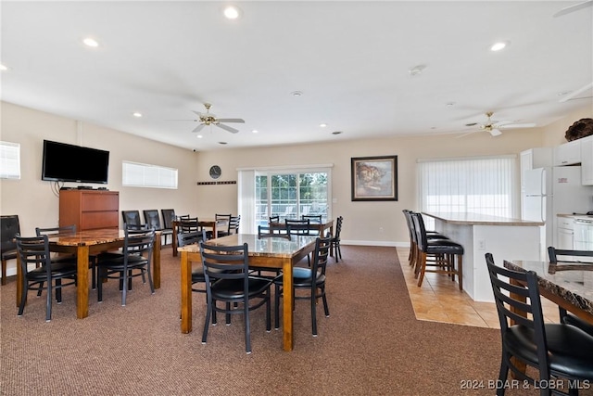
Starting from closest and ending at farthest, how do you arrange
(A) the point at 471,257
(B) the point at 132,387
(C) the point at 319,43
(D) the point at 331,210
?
(B) the point at 132,387
(C) the point at 319,43
(A) the point at 471,257
(D) the point at 331,210

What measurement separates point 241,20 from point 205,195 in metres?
6.80

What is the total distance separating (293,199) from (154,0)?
5.91 metres

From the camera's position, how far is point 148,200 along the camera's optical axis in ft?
22.3

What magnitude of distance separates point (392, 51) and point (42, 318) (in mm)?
4501

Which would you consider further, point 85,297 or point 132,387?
point 85,297

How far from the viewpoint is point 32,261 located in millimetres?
2949

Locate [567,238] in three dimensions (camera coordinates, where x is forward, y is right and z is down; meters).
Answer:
(4.57, 4.48, 0.67)

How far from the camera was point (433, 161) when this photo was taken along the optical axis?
661 centimetres

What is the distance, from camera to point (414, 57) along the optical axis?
3.02 meters

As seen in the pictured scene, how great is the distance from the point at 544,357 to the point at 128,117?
6.06 m

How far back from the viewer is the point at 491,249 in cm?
319

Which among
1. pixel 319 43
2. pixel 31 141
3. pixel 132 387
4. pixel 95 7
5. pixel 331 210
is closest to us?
pixel 132 387

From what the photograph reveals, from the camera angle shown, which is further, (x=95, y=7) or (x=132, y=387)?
(x=95, y=7)

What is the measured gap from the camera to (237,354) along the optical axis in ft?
6.98

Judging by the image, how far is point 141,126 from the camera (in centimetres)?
568

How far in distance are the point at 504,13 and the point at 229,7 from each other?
2283 millimetres

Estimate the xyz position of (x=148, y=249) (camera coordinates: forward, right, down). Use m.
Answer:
(3.41, -1.82, 0.63)

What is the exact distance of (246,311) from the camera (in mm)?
2172

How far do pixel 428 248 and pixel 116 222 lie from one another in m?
5.44

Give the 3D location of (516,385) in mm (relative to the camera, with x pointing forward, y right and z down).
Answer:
(1779, 1417, 1205)

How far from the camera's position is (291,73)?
337 centimetres

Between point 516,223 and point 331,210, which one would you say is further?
point 331,210
